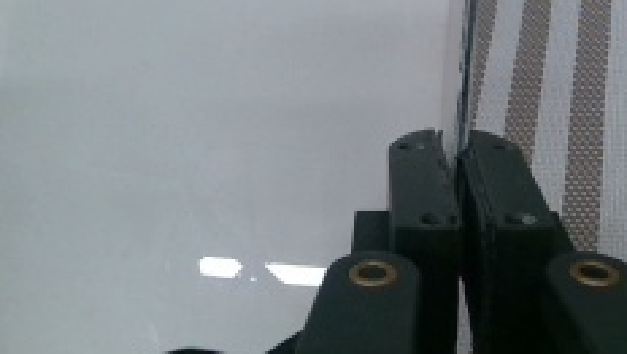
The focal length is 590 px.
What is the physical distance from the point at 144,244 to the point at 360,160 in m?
0.06

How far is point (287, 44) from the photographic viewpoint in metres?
0.14

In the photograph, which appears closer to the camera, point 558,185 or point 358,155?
point 358,155

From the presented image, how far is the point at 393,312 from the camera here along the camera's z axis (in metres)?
0.06

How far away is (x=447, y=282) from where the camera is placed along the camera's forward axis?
74mm

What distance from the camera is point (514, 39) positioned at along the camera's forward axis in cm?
21.9

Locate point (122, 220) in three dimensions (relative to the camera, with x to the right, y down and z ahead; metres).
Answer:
(-0.043, 0.010, 0.144)

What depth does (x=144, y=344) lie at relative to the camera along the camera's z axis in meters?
0.14

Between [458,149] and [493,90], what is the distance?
130 millimetres

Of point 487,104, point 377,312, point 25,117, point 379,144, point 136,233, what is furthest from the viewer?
point 487,104

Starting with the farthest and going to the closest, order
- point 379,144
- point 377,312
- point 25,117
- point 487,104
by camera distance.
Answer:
1. point 487,104
2. point 25,117
3. point 379,144
4. point 377,312

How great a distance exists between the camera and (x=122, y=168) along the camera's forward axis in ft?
0.48

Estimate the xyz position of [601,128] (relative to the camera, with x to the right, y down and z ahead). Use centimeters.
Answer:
(9.6, -1.6, 18.4)

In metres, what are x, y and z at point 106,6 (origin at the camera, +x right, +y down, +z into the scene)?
(-0.053, -0.045, 0.161)

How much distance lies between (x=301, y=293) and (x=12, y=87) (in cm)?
10.1

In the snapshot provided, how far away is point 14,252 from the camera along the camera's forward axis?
0.15 m

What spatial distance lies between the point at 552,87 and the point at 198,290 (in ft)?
0.46

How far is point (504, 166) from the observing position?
0.275 feet

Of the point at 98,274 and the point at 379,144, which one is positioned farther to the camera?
the point at 98,274

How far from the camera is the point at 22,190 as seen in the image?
0.516 feet

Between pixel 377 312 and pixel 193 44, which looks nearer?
pixel 377 312

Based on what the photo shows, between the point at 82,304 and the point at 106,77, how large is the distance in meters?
0.06
